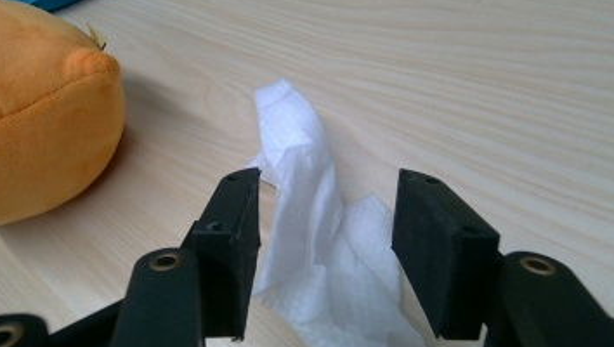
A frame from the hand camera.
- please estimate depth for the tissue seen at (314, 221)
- 140mm
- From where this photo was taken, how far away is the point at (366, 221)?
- 168mm
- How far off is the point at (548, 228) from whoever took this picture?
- 158mm
